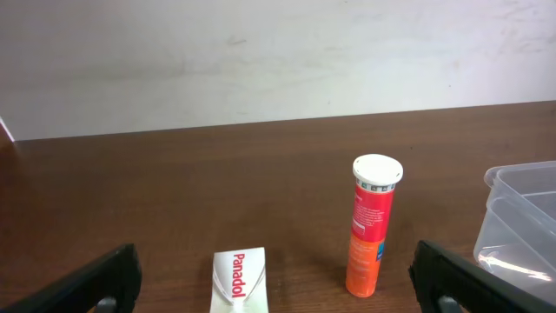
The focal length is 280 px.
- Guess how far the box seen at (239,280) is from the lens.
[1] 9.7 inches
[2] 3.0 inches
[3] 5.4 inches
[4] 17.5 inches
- 1
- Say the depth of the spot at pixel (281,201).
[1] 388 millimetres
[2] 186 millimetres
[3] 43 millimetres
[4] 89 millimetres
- 1
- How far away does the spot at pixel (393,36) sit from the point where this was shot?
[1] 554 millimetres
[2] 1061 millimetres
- 1
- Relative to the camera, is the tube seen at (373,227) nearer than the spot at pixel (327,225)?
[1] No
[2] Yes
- 2
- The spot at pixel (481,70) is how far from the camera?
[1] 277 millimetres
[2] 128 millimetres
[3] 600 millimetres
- 3
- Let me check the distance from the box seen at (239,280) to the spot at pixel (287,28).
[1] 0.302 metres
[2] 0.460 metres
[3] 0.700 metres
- 2
